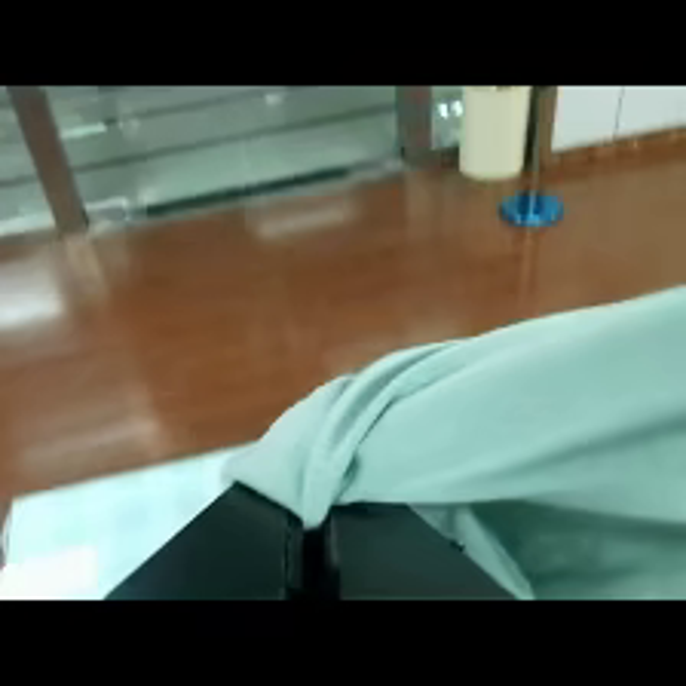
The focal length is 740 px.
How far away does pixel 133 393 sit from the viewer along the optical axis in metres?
1.087

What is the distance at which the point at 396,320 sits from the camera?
1.150 meters

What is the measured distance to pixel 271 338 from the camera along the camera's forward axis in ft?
3.773

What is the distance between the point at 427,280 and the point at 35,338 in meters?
0.659

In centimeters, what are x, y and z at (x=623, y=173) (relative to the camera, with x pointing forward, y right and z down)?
(142.4, 58.7, -35.3)

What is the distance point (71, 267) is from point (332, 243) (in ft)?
1.617

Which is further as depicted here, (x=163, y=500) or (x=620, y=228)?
(x=620, y=228)

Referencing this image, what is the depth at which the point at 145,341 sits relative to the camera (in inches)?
46.53

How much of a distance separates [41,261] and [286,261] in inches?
19.22

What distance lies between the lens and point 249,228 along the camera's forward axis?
142.4 cm

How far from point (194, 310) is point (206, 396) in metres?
0.221

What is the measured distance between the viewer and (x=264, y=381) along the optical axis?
1.074 metres

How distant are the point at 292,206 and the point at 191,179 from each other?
0.227m

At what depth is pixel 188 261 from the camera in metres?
1.354

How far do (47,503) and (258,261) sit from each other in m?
0.578

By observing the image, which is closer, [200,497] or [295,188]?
[200,497]

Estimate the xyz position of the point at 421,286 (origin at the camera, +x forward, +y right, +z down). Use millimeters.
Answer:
(1211, 167, -113)

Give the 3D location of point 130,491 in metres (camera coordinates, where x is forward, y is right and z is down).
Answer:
(0.939, -0.242, 0.175)

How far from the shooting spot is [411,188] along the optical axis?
1.476 metres

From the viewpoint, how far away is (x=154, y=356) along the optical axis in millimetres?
1148

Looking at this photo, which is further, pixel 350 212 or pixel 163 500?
pixel 350 212
